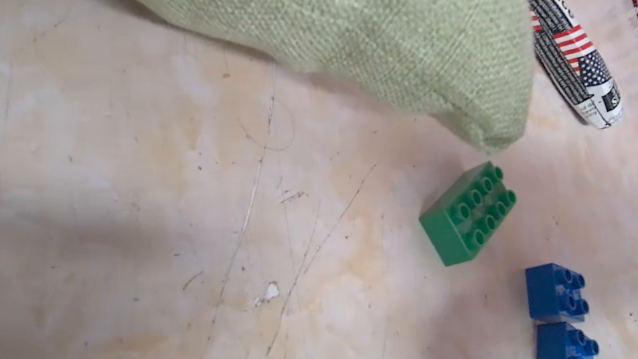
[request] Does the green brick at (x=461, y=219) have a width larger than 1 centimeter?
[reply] yep
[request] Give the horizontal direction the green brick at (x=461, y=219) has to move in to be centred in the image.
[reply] left
